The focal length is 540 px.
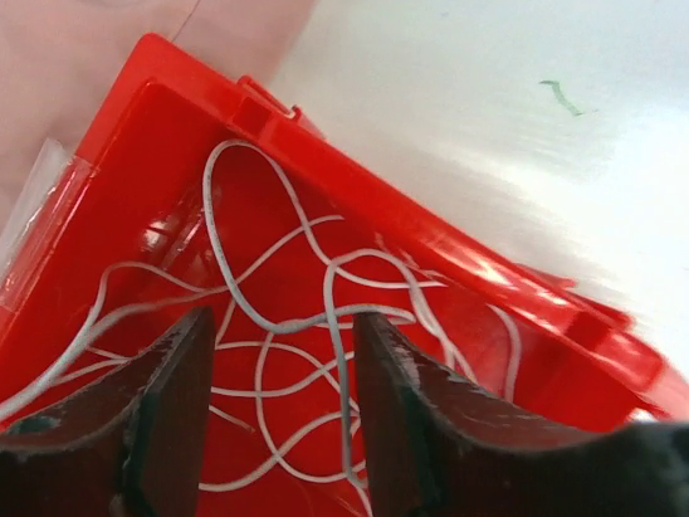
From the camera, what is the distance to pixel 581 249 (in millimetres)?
196

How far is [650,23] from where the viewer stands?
187 millimetres

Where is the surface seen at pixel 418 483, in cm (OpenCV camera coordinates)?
(0.9, 2.9, 7.3)

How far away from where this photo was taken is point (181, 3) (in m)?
0.166

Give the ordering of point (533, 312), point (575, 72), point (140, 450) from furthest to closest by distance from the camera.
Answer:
point (575, 72) > point (533, 312) > point (140, 450)

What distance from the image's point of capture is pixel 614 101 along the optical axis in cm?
19.1

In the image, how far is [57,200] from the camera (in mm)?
130

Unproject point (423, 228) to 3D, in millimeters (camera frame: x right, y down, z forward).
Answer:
(17, -7, 124)

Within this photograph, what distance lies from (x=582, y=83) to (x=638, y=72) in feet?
0.057

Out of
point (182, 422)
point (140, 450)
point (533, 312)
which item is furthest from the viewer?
point (533, 312)

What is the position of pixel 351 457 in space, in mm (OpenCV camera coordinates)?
(2, 74, 205)

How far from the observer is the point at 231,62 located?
177mm

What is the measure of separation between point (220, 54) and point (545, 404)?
15.9 cm

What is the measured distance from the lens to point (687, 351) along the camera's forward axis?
197 millimetres

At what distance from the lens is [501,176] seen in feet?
0.644

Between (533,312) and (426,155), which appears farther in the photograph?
(426,155)

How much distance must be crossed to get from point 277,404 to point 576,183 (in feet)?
0.438

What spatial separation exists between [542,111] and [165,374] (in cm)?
15.8

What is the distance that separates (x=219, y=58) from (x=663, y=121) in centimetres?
14.9

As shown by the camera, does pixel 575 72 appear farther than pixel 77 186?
Yes

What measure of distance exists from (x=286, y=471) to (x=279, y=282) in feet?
0.231

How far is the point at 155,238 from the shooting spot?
0.589 feet

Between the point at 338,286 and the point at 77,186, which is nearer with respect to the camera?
the point at 77,186
